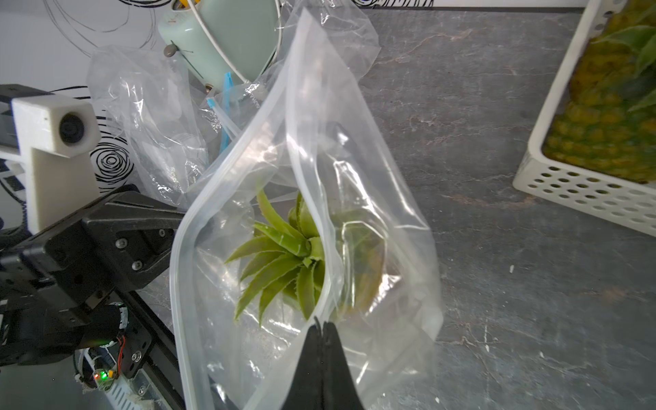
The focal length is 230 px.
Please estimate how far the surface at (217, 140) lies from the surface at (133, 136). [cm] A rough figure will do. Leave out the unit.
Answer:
14
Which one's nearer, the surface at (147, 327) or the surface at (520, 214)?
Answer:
surface at (520, 214)
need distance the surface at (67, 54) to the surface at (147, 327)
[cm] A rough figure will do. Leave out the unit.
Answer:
55
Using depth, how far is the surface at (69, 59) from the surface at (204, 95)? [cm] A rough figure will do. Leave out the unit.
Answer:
30
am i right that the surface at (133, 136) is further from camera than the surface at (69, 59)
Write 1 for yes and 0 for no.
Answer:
0
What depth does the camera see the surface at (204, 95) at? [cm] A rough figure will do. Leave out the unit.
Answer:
47
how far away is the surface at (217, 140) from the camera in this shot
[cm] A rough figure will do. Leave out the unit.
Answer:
45
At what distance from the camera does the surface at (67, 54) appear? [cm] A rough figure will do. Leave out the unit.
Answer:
48
